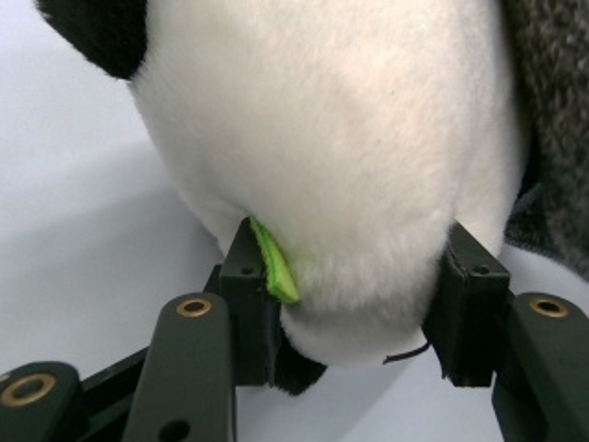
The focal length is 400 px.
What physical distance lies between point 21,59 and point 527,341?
191 millimetres

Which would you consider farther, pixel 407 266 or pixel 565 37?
pixel 565 37

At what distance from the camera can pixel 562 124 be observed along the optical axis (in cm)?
10.9

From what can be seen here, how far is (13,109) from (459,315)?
16.2cm

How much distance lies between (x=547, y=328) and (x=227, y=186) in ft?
0.217

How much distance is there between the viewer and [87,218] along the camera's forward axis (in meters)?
0.140

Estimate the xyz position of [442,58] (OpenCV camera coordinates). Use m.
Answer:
(0.036, -0.039, 0.094)

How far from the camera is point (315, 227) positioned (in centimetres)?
8.0

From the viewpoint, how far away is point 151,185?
6.22 inches

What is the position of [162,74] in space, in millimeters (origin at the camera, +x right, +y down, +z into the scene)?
(-27, -30, 83)

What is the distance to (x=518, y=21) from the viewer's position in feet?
0.351

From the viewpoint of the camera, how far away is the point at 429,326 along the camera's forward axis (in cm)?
8.9

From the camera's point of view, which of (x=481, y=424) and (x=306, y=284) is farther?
(x=481, y=424)

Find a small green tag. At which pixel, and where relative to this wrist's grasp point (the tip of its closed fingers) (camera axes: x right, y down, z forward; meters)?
(277, 264), offset (-0.018, 0.002, -0.029)

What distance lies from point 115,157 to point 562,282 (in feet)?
0.908

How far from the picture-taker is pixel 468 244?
8.4 centimetres

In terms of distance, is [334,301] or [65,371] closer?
[65,371]

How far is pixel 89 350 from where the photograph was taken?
12.0cm
